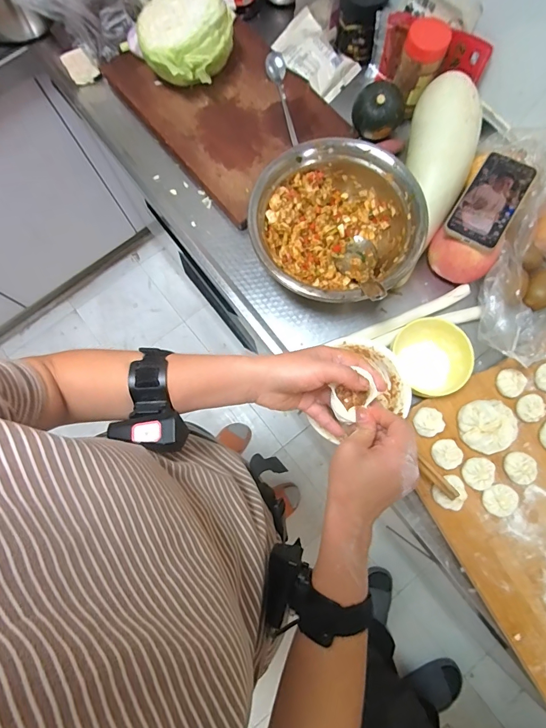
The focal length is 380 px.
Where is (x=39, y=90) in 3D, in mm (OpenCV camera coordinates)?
(-530, -619, 859)

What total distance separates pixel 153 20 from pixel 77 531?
2.534 feet

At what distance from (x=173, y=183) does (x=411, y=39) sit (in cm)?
44.6

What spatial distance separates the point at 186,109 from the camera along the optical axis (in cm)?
68.6

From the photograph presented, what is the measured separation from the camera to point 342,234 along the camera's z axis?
24.58 inches

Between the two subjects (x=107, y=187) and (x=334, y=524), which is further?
(x=107, y=187)

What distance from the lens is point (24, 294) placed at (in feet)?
4.329

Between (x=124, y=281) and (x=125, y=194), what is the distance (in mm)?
362

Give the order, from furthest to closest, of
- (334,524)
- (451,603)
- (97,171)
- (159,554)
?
(451,603)
(97,171)
(334,524)
(159,554)

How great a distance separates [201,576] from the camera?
27.1 centimetres

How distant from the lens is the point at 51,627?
0.184m

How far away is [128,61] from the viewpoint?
2.340 ft

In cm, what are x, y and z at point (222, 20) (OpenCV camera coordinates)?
(-8.1, -55.6, 61.5)

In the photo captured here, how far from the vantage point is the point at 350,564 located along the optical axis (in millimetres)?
330

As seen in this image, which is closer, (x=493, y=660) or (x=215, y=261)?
(x=215, y=261)

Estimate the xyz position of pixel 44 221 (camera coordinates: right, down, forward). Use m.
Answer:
(-0.725, -0.452, 1.202)

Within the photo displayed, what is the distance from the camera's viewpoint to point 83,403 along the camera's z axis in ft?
1.178

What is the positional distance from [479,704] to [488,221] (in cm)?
151.3

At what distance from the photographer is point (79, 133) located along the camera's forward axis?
3.334 feet

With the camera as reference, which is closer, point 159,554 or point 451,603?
point 159,554

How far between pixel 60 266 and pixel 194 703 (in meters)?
1.428

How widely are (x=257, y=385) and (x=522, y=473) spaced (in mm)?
416

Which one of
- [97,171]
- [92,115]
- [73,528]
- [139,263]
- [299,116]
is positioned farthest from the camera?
[139,263]
